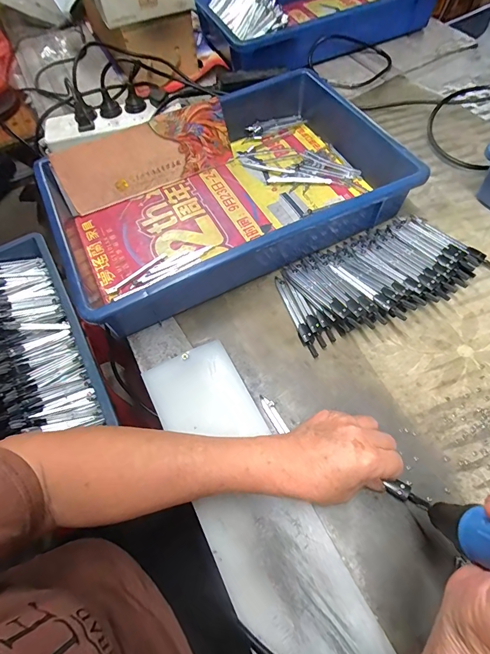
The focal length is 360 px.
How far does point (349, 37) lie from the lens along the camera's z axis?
647mm

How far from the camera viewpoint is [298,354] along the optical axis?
39.6cm

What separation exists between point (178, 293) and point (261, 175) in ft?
0.841

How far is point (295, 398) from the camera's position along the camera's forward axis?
14.64 inches

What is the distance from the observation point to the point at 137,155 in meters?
0.490

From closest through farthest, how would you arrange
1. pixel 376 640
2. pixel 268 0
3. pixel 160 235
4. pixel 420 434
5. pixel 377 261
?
pixel 376 640
pixel 420 434
pixel 377 261
pixel 160 235
pixel 268 0

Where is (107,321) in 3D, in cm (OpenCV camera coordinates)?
(-13.7, -0.5, 35.5)

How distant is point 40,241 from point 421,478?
0.673 meters

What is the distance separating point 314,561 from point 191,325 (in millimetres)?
262

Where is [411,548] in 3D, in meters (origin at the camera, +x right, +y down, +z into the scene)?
(0.142, 0.189, 0.304)

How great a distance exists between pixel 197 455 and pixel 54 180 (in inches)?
15.68

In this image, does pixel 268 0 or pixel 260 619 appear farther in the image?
pixel 268 0

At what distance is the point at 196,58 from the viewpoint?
0.654 metres

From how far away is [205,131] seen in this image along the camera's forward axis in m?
0.508

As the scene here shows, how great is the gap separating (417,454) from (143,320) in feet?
1.018

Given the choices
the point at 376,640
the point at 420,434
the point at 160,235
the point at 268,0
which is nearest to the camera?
the point at 376,640

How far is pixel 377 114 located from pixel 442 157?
13.1 cm

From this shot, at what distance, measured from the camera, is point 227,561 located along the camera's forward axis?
0.975 ft

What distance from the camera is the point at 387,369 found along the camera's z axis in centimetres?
38.2

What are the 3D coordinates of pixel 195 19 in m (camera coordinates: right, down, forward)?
(-0.097, -0.607, 0.704)

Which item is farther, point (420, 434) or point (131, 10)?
point (131, 10)

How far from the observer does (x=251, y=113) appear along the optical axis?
536 mm

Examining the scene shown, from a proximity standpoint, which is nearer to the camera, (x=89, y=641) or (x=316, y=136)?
(x=89, y=641)
